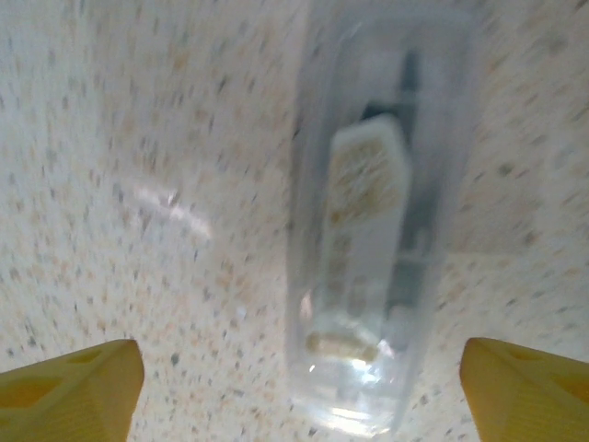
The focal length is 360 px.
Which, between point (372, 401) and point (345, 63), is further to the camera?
point (372, 401)

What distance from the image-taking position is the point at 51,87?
0.124m

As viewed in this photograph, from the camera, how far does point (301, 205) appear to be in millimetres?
122

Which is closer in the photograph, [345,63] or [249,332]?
[345,63]

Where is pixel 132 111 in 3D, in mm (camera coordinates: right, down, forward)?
(-56, -38, 122)

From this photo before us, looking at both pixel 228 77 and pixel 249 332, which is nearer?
pixel 228 77

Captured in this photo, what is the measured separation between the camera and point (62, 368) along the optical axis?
0.245ft

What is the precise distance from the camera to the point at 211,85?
11.7cm

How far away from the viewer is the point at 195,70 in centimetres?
11.6

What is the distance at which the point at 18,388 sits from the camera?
0.235 feet

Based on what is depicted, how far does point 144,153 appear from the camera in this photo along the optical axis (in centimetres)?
12.5

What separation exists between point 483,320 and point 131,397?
0.368 ft

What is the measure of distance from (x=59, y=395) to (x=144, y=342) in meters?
0.082

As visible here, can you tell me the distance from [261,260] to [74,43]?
0.096 m

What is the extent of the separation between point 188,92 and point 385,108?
2.52 inches

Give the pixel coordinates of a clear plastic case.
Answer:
[376, 267]

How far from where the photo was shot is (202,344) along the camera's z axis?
0.140 meters

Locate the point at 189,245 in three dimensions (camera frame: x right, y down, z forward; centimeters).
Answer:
(-3.9, 0.8, 13.1)
